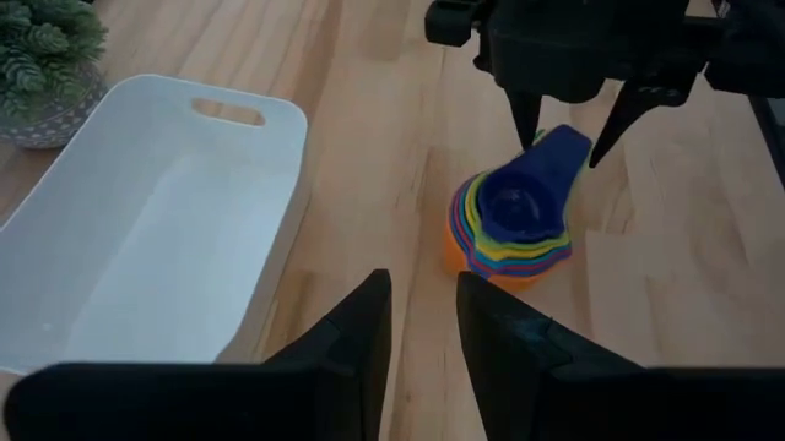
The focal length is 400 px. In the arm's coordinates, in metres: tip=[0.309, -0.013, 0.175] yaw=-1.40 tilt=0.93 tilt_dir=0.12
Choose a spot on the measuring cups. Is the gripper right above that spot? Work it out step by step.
Measuring cups: at (515, 227)
Spot straight below the gripper: (392, 403)
Error right in the picture ~ 0.077 m
Error up in the picture ~ 0.097 m
Picture right, in the arm's axes = (cos(yaw), sin(yaw)) = (cos(-1.40), sin(-1.40)) = (0.170, -0.985)
Picture up, in the arm's axes = (-sin(yaw), cos(yaw)) = (0.985, 0.170)
Move = error right * picture right + error up * picture up = 0.077 * (0.170, -0.985) + 0.097 * (0.985, 0.170) = (0.109, -0.059) m
Target = tip + move = (0.309, -0.013) + (0.109, -0.059) = (0.418, -0.072) m
Length of the move = sqrt(0.109**2 + (-0.059)**2) = 0.124 m
Lined up (within 0.02 m)? 0.124 >= 0.02, so no
